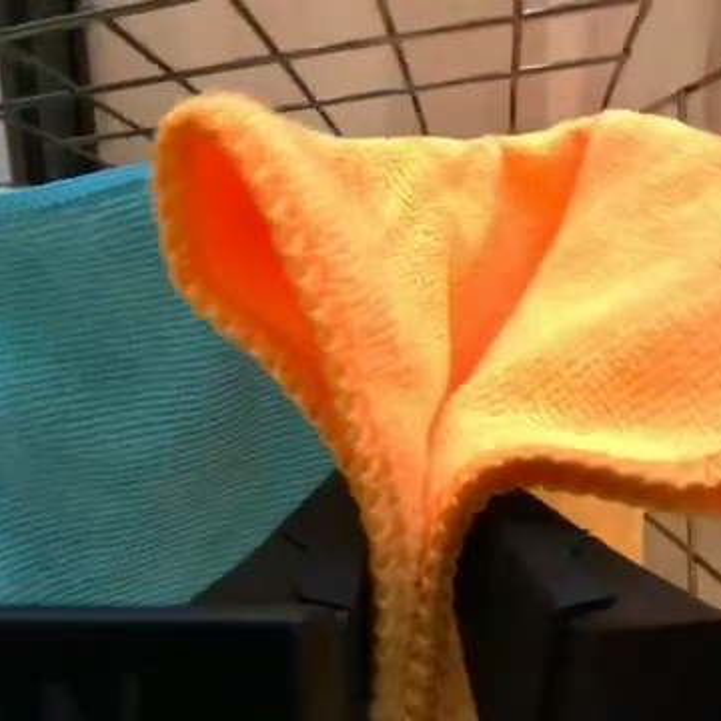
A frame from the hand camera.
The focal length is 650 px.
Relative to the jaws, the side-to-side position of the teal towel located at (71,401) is 7.3 cm left.
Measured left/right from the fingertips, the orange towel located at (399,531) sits 0.5 cm left.
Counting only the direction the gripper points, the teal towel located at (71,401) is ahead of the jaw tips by 3.4 cm.
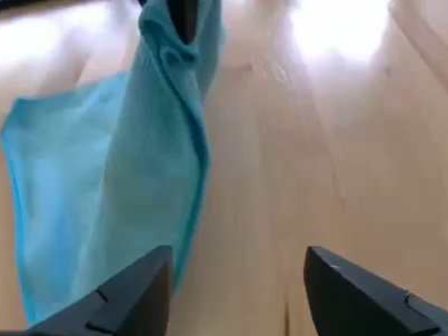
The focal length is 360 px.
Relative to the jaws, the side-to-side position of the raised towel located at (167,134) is 3.0 cm left.
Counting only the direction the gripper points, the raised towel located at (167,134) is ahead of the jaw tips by 7.0 cm.
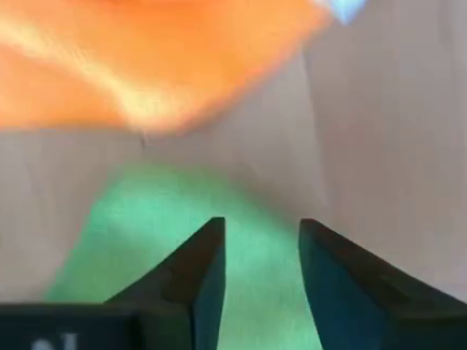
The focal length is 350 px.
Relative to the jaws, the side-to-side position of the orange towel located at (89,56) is 6.4 cm left.
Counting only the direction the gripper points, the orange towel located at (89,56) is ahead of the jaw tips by 4.8 cm.
